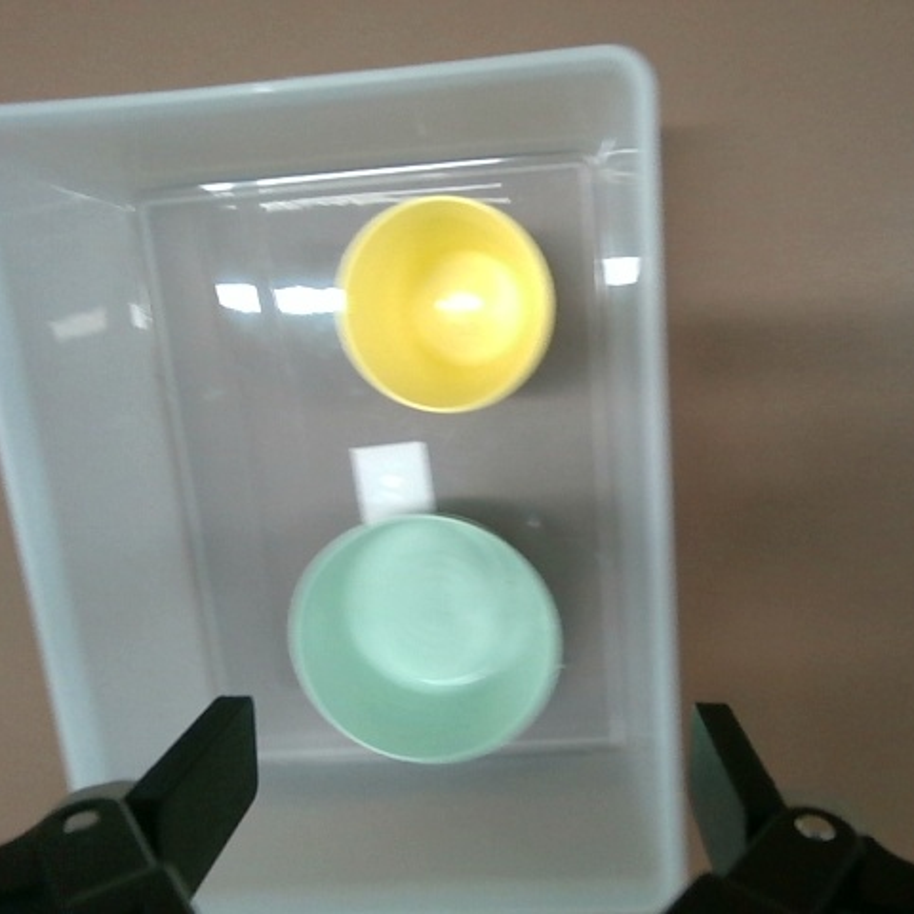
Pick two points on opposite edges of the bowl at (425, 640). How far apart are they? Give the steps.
Actual size ≈ 12.8 cm
Opposite edges: (330, 544), (520, 734)
Apparent size = sqrt((520 - 330)^2 + (734 - 544)^2) = 269 px
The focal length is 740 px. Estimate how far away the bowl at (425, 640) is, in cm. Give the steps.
Depth = focal length * actual size / apparent size = 740 * 12.8 / 269 = 35.2 cm
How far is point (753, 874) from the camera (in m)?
0.092
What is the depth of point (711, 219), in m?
0.337
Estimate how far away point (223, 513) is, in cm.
37.5
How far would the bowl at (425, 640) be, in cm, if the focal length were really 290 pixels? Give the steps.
Depth = focal length * actual size / apparent size = 290 * 12.8 / 269 = 13.8 cm
